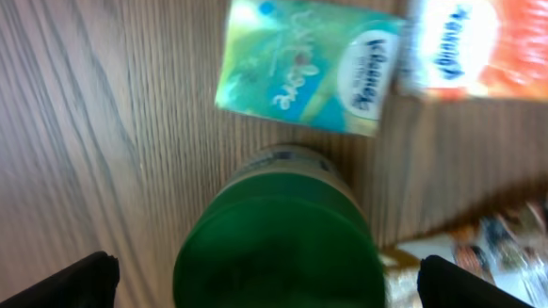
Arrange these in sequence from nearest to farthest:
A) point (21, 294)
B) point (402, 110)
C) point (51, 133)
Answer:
point (21, 294)
point (402, 110)
point (51, 133)

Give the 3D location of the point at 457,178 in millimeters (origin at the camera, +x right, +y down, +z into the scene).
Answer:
(97, 13, 161)

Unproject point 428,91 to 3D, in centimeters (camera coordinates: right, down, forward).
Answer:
(6.3, -2.5, 12.4)

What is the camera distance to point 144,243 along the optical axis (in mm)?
185

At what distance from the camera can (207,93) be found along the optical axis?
6.47 inches

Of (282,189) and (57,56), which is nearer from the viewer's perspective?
(282,189)

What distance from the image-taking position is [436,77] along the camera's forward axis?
12.3 cm

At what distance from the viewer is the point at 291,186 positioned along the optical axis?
91 mm

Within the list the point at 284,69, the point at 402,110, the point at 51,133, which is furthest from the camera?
the point at 51,133

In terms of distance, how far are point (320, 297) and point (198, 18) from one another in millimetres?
141

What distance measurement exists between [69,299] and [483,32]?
159 millimetres

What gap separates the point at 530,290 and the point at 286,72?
5.84 inches

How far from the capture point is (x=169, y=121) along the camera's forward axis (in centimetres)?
17.0

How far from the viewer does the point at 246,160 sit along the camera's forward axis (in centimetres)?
16.4

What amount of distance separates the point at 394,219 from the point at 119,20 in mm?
183

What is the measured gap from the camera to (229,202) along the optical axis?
0.086m

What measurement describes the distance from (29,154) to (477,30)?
0.238 m

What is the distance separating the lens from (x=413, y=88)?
0.128 metres

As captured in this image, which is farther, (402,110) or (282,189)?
(402,110)

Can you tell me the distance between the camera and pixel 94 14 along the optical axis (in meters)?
0.162

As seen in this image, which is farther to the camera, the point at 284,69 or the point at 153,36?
the point at 153,36

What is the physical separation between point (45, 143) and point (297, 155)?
151mm

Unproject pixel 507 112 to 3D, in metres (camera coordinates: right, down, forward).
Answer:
(0.118, -0.021, 0.152)
